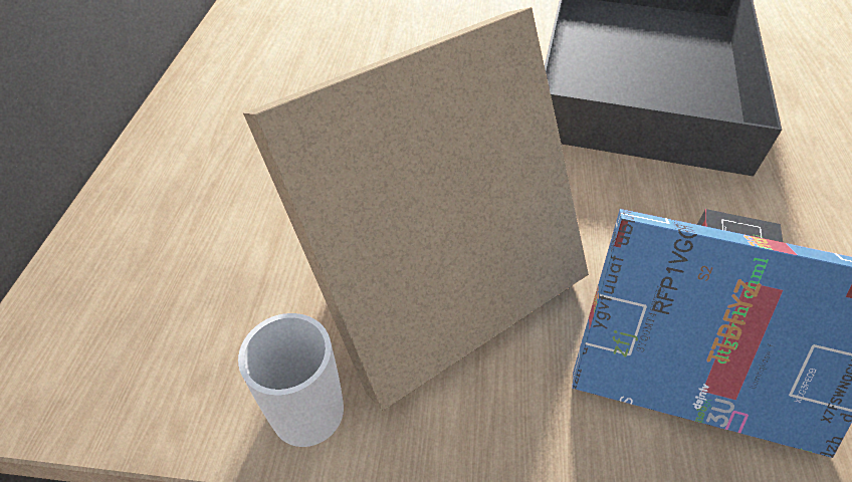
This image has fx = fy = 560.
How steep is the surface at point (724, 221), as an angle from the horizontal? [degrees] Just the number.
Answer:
0
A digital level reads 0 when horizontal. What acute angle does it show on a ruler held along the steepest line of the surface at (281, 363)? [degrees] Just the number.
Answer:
89
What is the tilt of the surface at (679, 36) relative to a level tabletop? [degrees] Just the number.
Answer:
0
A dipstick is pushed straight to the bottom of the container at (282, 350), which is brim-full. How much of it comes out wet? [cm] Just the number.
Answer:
7
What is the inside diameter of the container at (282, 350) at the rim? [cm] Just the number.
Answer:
4
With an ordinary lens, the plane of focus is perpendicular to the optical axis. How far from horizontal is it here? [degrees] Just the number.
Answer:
40
